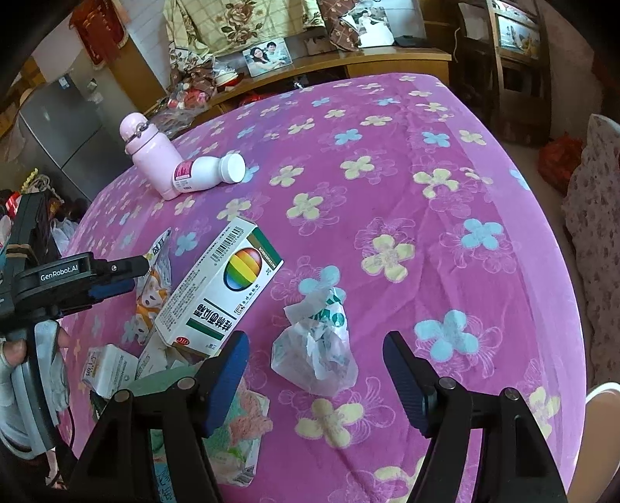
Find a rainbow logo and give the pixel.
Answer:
(243,269)

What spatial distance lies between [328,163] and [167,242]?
20.9 cm

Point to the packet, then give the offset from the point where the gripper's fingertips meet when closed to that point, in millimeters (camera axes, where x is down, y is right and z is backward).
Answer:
(155, 286), offset (-26, -139, -49)

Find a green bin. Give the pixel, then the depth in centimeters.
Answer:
(163, 381), 11.4 centimeters

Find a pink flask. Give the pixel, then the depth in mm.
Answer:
(151, 159), 267 mm

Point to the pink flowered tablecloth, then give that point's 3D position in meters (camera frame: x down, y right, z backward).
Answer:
[426,194], at (-0.073, 0.104, -0.191)

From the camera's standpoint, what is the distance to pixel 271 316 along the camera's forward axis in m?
0.176

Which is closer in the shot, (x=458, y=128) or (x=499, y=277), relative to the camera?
(x=499, y=277)

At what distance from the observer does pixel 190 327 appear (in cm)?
14.4

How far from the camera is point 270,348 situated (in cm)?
16.4

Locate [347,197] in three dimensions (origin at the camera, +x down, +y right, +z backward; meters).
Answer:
(-0.072, 0.033, -0.214)

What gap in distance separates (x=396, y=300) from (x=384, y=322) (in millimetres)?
17

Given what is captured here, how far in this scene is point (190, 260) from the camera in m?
0.239

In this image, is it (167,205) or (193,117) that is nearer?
(167,205)

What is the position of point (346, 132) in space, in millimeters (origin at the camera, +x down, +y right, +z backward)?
(-194, 46, -281)

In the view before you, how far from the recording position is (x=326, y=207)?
8.52 inches

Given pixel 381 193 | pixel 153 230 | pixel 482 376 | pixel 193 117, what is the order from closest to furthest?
pixel 482 376, pixel 381 193, pixel 153 230, pixel 193 117

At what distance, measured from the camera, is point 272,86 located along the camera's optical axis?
3.309 feet

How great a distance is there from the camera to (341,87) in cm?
39.4

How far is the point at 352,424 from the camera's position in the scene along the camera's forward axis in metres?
0.123

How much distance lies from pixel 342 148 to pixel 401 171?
8.6 cm

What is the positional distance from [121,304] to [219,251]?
0.753ft
